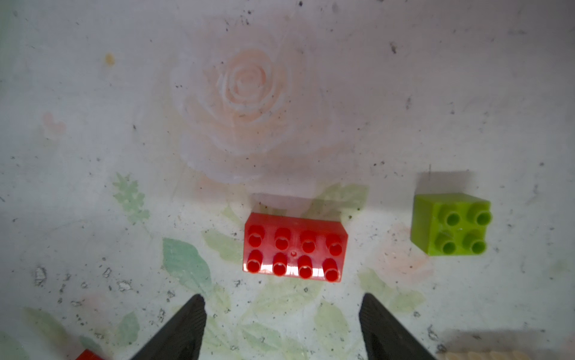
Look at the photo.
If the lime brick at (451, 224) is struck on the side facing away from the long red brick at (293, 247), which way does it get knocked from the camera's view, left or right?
left
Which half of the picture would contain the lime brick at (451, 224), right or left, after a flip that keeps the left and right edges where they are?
right
